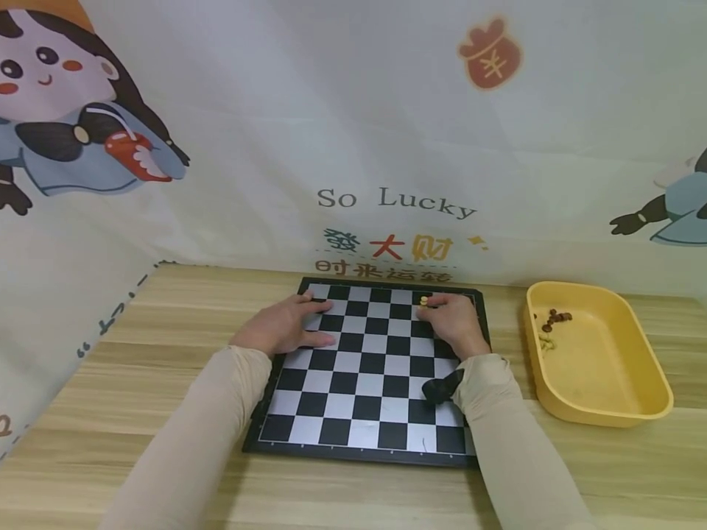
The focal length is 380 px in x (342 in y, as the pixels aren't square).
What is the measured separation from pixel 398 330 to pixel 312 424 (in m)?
0.192

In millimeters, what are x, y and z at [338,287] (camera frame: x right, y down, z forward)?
(-25, 43, 664)

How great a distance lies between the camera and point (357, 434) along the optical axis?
47.1 cm

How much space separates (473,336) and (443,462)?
170mm

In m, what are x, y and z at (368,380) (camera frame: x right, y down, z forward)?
(0.021, 0.178, 0.526)

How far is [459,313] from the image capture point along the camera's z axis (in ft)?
1.685

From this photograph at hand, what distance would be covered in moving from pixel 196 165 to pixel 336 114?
21.9 centimetres

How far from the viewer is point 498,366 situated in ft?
1.434

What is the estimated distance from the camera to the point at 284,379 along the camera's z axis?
0.534 meters

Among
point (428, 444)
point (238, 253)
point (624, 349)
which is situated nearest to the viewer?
point (428, 444)

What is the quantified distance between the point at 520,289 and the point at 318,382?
0.403 meters

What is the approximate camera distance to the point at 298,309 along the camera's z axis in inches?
21.53

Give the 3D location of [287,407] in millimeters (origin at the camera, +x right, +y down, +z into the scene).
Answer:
(-83, 204, 500)

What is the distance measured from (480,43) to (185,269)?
631mm

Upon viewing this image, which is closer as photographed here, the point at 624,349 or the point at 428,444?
the point at 428,444

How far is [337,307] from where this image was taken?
0.627 metres

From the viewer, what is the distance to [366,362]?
1.800ft

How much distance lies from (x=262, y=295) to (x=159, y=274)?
198mm

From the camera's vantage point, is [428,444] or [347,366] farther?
[347,366]

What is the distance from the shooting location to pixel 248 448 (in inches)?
18.48

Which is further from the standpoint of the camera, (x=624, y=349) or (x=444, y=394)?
(x=624, y=349)

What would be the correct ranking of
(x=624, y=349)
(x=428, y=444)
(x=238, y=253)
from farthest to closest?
1. (x=238, y=253)
2. (x=624, y=349)
3. (x=428, y=444)

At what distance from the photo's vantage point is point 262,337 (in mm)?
462
